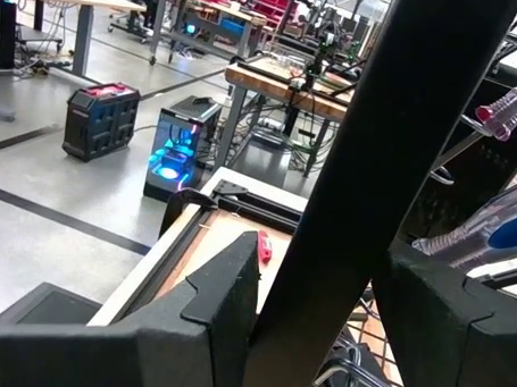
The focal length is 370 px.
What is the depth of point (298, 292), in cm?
9.5
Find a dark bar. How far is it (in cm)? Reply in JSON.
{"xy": [449, 18], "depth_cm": 7.2}
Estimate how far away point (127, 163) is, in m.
2.201
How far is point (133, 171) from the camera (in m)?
2.146
